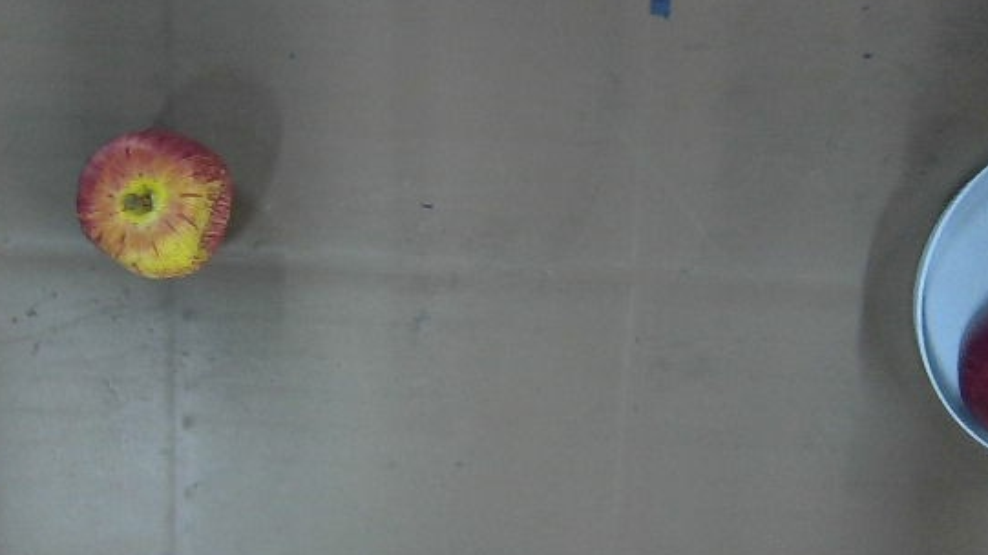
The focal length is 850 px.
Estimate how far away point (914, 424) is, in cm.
46.2
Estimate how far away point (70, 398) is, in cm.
45.6
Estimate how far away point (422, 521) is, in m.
0.47
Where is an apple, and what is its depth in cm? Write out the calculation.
Position in the image: (156, 194)
Edges: (85, 166), (223, 236)
Size in the image = √((223 − 85)² + (236 − 166)²) = 155 px
Physical size ≈ 6.8 cm
Distance = focal length × physical size / size in the image = 850 × 6.8 / 155 = 37.3 cm
